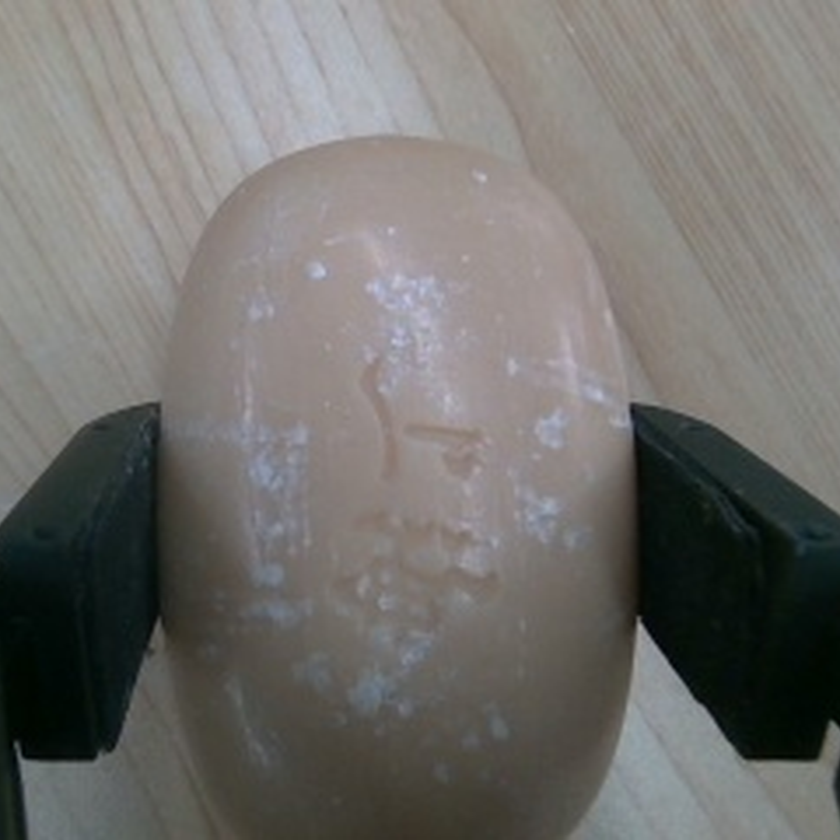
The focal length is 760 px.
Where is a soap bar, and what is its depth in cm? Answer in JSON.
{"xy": [397, 509], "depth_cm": 7.4}
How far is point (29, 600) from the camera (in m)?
0.066
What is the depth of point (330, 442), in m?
0.076
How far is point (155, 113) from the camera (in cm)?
13.3
